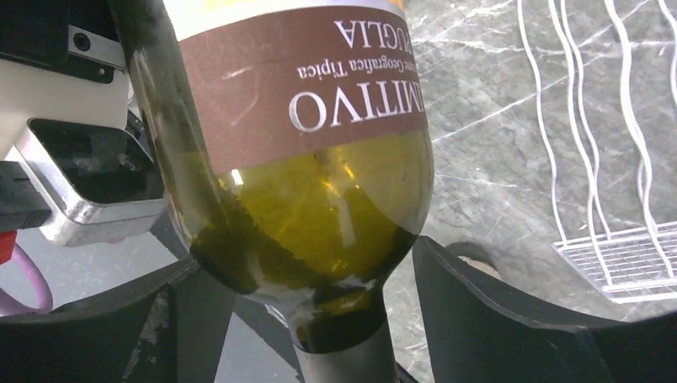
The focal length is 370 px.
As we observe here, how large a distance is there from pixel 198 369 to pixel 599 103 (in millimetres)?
435

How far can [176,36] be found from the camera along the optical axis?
0.268 ft

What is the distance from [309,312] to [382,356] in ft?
0.100

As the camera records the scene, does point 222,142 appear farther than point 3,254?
No

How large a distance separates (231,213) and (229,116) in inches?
0.85

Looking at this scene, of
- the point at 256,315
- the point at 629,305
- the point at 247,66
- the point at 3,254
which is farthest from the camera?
the point at 256,315

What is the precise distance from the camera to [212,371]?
0.379ft

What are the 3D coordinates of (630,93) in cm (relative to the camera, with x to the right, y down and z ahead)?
(29.6, -10.0, 36.5)

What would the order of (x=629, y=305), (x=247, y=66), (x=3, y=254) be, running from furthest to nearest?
(x=629, y=305), (x=3, y=254), (x=247, y=66)

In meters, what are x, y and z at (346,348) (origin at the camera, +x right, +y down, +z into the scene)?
(0.002, 0.045, 0.104)

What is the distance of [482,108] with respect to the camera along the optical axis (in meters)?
0.403

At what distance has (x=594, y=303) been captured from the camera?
1.340ft

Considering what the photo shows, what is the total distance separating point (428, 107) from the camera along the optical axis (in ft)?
1.369

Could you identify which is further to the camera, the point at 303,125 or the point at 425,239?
the point at 425,239

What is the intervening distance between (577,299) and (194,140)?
0.469 meters

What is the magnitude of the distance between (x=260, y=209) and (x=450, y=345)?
62 millimetres

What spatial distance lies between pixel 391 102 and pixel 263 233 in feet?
0.145

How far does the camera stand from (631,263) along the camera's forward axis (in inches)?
14.30

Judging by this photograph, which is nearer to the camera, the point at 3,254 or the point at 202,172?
the point at 202,172

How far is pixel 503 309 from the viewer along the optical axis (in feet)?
0.235

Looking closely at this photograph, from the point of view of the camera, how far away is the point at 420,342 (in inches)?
18.42

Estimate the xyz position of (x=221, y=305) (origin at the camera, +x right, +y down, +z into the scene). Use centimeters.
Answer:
(-3.9, 3.9, 12.3)

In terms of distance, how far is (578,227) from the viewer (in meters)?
0.399
